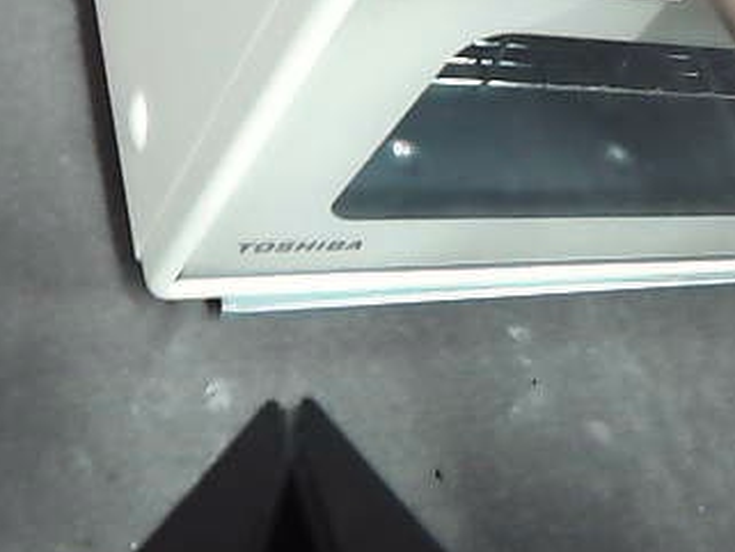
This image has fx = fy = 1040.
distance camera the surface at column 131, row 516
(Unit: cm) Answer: 31.1 cm.
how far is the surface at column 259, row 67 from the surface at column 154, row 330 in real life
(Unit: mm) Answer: 141 mm.
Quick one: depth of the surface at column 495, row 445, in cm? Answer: 37.7 cm.
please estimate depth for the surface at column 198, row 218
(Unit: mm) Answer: 272 mm.
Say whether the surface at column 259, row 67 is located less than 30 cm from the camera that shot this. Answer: Yes.
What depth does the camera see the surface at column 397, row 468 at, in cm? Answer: 35.6 cm.
